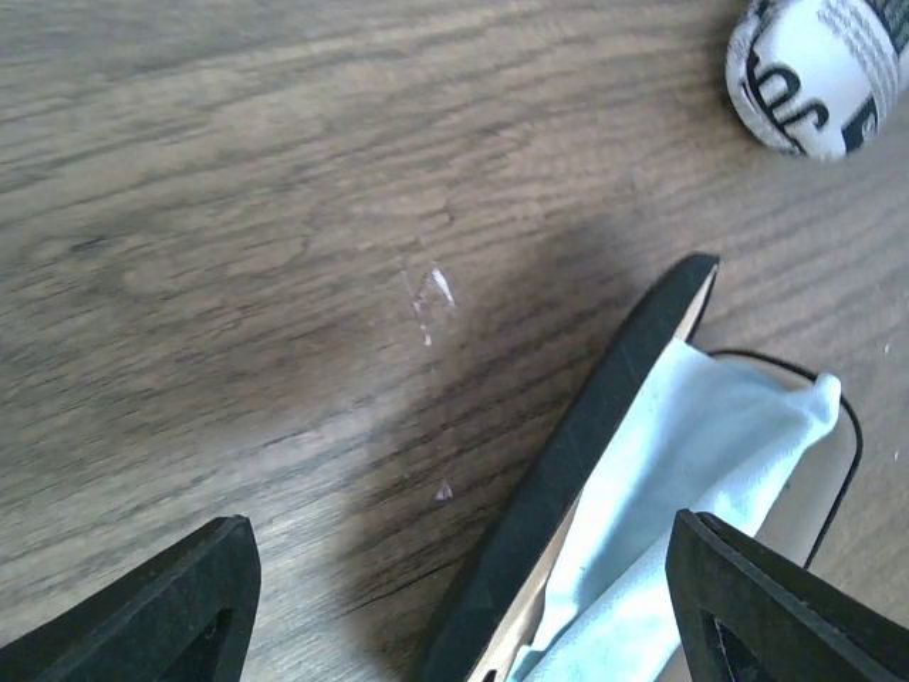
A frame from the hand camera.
Looking down the gripper's axis, how far ahead of the tips is the cloth @ (712,439)?
A) 8.1cm
B) 5.2cm
A)
is the cloth @ (712,439) left of the jaws
A) Yes
B) No
B)
